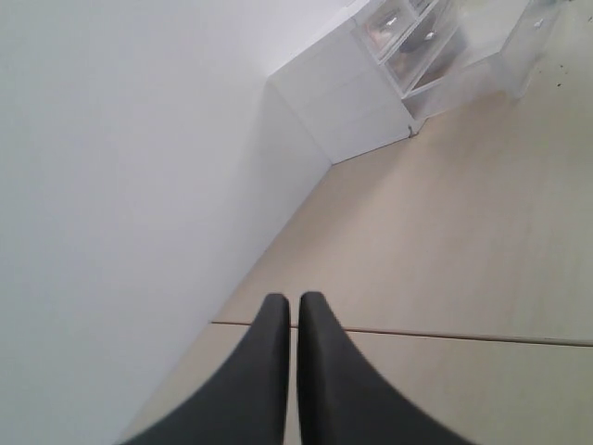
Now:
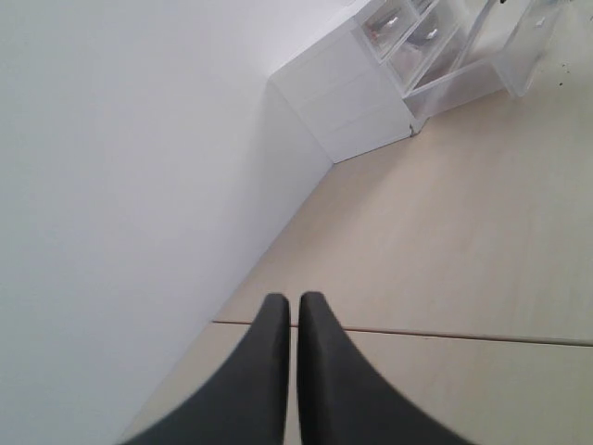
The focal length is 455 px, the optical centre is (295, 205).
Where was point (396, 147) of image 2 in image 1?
[394, 148]
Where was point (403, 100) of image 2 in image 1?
[402, 101]
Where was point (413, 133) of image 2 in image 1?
[412, 133]
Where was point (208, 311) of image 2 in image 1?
[208, 311]
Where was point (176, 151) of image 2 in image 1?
[175, 152]
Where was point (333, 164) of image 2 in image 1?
[331, 165]
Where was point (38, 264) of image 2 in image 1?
[37, 265]
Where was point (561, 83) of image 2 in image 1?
[559, 84]
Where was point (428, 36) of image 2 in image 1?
[426, 37]
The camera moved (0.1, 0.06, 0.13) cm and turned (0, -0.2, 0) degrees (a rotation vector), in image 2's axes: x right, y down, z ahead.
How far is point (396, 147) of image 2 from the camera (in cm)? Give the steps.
Same point in image 1: (394, 148)
Lens distortion: small
With the camera's turn undone = (394, 148) rotated by (0, 0.2, 0) degrees = (396, 148)
Shift in y = 148 - 147 = 1 px, too small to triangulate
Estimated depth: about 71.6 cm
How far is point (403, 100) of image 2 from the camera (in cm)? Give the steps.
Same point in image 1: (402, 101)
Lens distortion: small
With the camera's turn undone = (402, 101) rotated by (0, 0.2, 0) degrees = (404, 101)
Shift in x = 404 - 403 = 1 px, too small to triangulate
Estimated depth: about 67.1 cm
